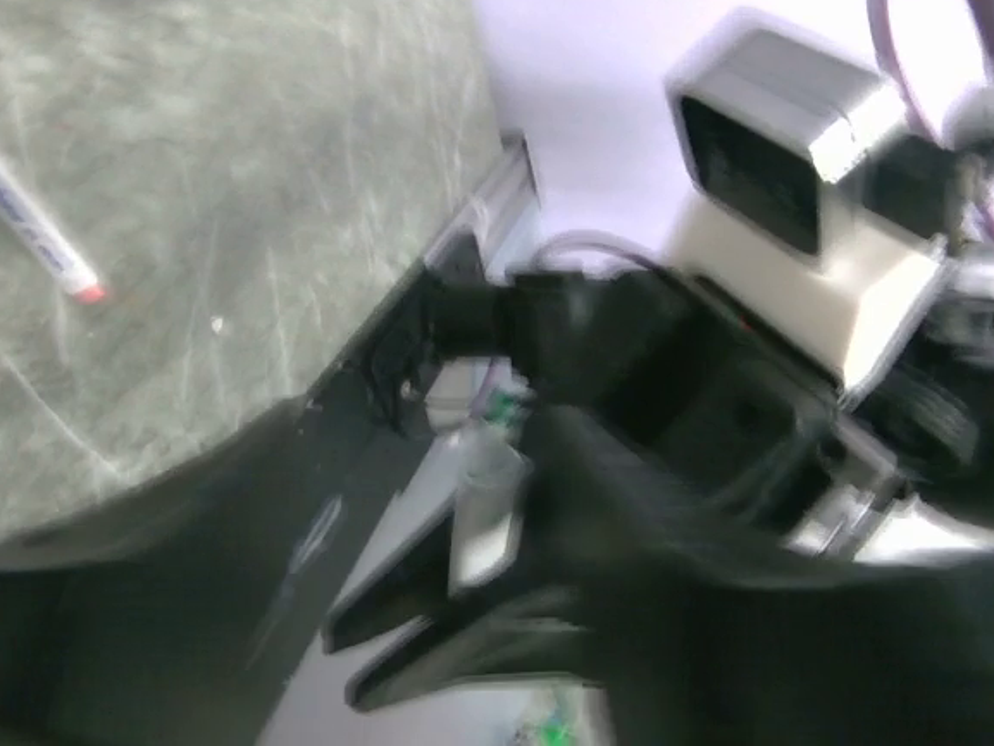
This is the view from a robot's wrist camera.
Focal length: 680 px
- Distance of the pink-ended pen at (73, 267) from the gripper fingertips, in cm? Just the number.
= 18.3
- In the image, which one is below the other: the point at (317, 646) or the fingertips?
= the point at (317, 646)
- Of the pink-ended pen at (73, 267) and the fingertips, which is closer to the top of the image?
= the pink-ended pen at (73, 267)
